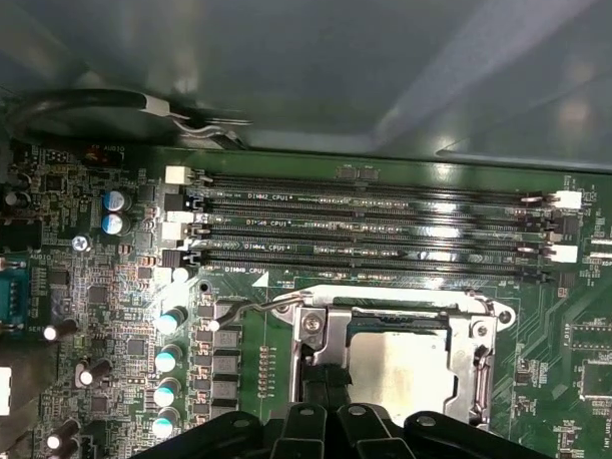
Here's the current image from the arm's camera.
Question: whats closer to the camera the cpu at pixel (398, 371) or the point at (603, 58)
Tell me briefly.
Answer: It looks like the point at (603, 58) is nearer.

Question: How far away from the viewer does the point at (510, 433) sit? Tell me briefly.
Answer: Estimated at 17.2 centimetres.

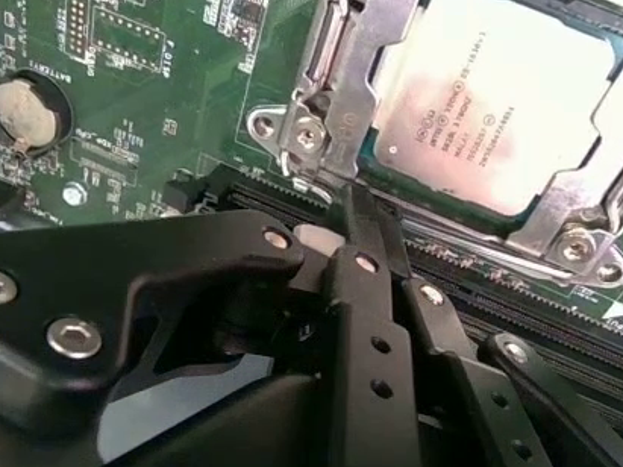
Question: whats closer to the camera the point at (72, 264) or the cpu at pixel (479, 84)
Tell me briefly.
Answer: It looks like the point at (72, 264) is nearer.

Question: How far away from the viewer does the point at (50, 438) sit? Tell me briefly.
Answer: Estimated at 7.1 centimetres.

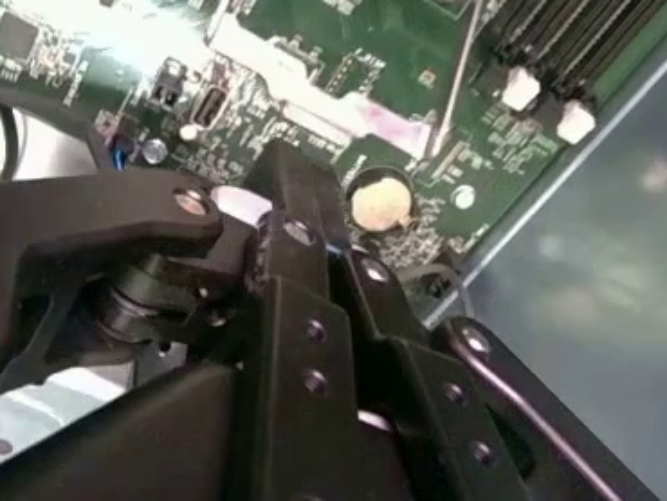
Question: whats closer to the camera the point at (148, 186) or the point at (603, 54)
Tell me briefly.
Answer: It looks like the point at (148, 186) is nearer.

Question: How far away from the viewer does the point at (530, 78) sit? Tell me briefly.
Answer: Estimated at 20.2 centimetres.

